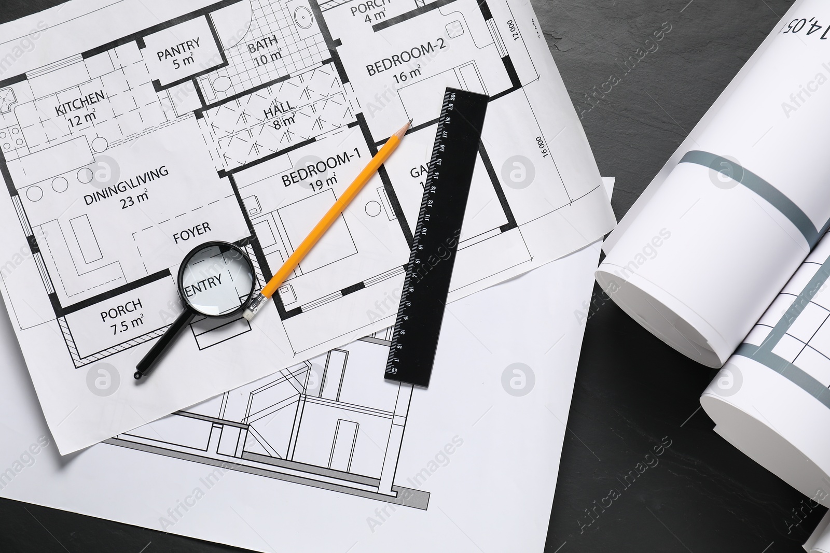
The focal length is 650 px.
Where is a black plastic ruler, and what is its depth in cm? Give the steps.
Pixel: (438, 237)
Opposite edges: (405, 381), (467, 93)
Apparent size = sqrt((467 - 405)^2 + (381 - 93)^2) = 295 px
Real size: about 21.3 cm
Distance from the camera = focal length * real size / apparent size = 650 * 21.3 / 295 = 46.9 cm
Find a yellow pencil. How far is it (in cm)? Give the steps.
Pixel: (326, 222)
Opposite edges: (246, 316), (410, 119)
Apparent size = sqrt((410 - 246)^2 + (316 - 119)^2) = 256 px
Real size: about 18.3 cm
Distance from the camera = focal length * real size / apparent size = 650 * 18.3 / 256 = 46.5 cm
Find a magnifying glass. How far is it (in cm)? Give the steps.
Pixel: (206, 291)
Opposite edges: (135, 377), (240, 250)
Apparent size = sqrt((240 - 135)^2 + (377 - 250)^2) = 165 px
Real size: about 11.7 cm
Distance from the camera = focal length * real size / apparent size = 650 * 11.7 / 165 = 46.1 cm
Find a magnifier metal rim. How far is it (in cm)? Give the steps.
Pixel: (204, 247)
Opposite edges: (176, 279), (256, 274)
Apparent size = sqrt((256 - 176)^2 + (279 - 274)^2) = 80 px
Real size: about 5.5 cm
Distance from the camera = focal length * real size / apparent size = 650 * 5.5 / 80 = 44.7 cm
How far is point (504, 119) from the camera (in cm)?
47.9
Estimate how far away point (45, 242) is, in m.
0.46
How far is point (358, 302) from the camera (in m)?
0.47
